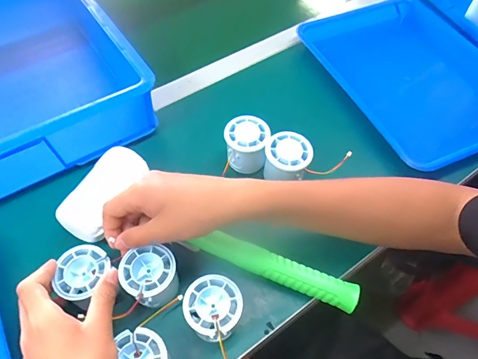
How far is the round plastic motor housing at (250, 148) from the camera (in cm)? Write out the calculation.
Edges: (247, 115), (247, 174)
Real span ≈ 7.8 cm
Apparent span = 174 - 115 = 59 px
Focal length ≈ 370 px
Depth = focal length · real span / apparent span = 370 · 7.8 / 59 = 48.9 cm
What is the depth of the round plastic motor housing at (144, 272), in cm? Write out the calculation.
Edges: (148, 245), (148, 307)
Real span ≈ 6.5 cm
Apparent span = 307 - 245 = 62 px
Depth = focal length · real span / apparent span = 370 · 6.5 / 62 = 38.8 cm
